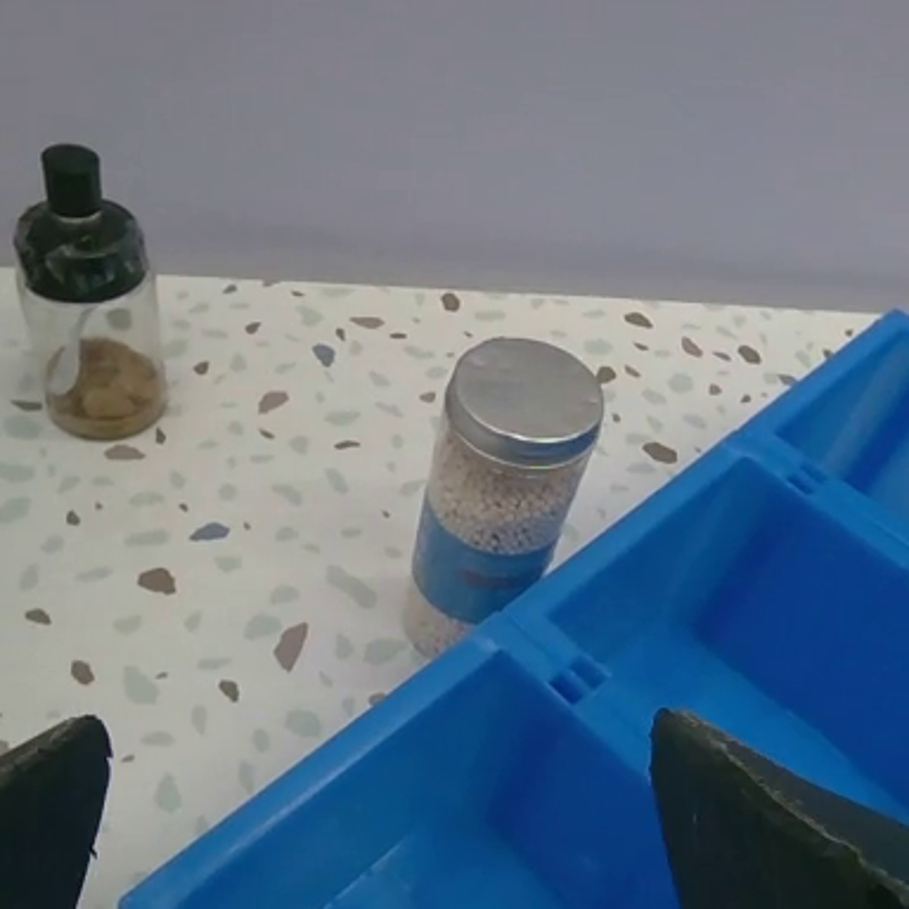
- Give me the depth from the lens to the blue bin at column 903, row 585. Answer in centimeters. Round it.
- Close to 36 centimeters.
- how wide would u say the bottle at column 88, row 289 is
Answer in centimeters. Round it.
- It's about 6 centimeters across.
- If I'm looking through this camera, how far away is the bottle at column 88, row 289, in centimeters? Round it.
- The camera is 43 centimeters from the bottle at column 88, row 289.
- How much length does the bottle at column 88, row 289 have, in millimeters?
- It's 143 millimeters long.
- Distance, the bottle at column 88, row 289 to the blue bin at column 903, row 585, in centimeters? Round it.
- About 38 centimeters, straight-line.
